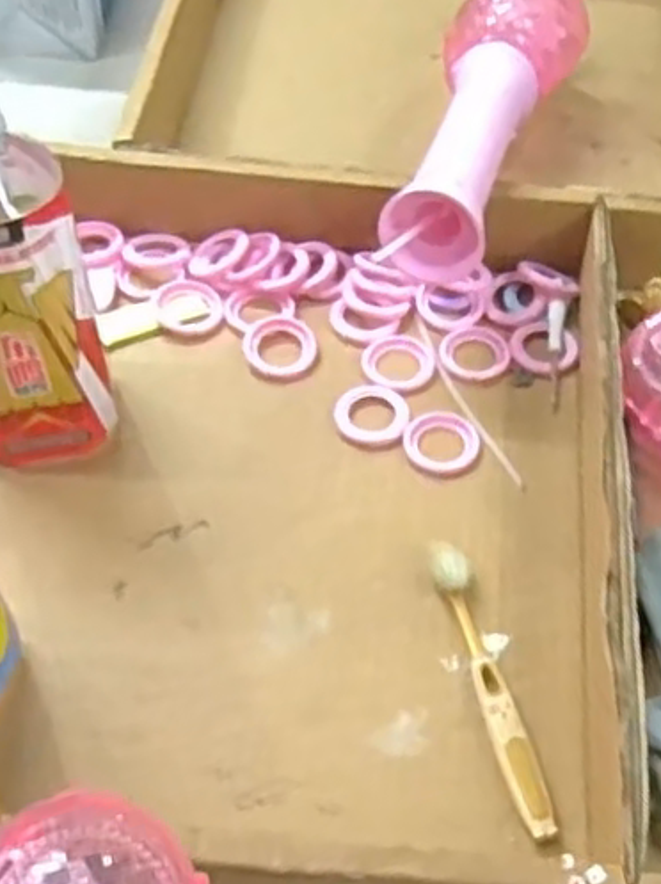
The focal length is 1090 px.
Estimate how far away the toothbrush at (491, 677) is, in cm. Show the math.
Edges: (440, 543), (548, 845)
Real span parallel to the image plane ≈ 13.6 cm
Span in the image = √((548 - 440)² + (845 - 543)²) = 321 px
Depth = focal length × real span / span in the image = 1090 × 13.6 / 321 = 46.2 cm
